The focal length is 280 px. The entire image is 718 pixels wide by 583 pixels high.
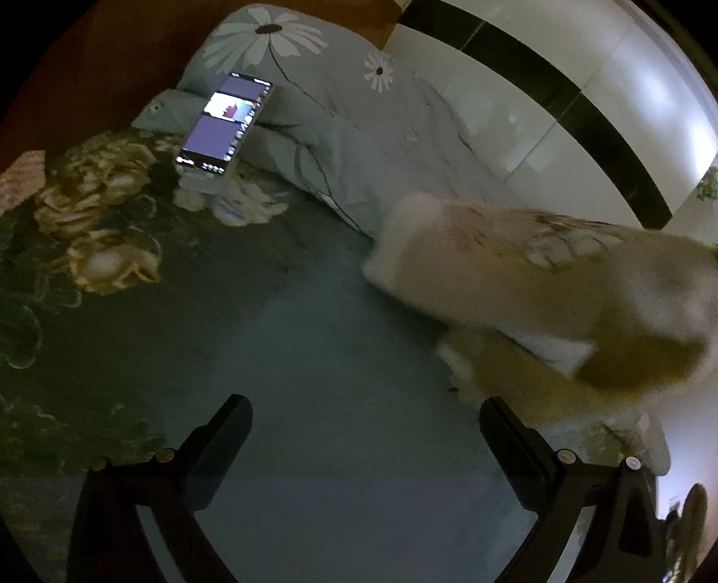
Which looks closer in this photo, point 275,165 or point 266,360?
point 266,360

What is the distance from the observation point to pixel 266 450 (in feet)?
0.56

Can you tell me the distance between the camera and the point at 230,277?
237 millimetres

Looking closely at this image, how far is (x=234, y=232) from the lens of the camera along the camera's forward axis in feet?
0.87

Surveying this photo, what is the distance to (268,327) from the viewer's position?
22.8cm

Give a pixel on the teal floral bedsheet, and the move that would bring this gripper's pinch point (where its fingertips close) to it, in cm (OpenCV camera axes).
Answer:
(287, 358), offset (-5.9, 0.7, 8.9)

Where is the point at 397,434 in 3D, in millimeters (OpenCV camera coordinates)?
(34, 113, 226)

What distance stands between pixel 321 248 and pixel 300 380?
0.520 ft

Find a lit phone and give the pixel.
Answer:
(224, 123)

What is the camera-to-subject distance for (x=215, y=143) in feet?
0.84

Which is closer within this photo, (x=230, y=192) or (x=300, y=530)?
(x=300, y=530)

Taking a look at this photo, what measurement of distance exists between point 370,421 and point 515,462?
0.16 meters

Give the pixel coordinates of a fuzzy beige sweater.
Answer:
(530, 287)

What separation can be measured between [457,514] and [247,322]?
26.9 centimetres

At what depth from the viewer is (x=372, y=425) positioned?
0.22 metres

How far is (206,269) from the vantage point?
0.748 feet

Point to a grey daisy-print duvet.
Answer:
(350, 117)

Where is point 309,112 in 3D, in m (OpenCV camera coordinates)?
(-0.069, -0.269, 0.308)

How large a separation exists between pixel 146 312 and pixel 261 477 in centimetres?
15.8

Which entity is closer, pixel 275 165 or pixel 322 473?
pixel 322 473
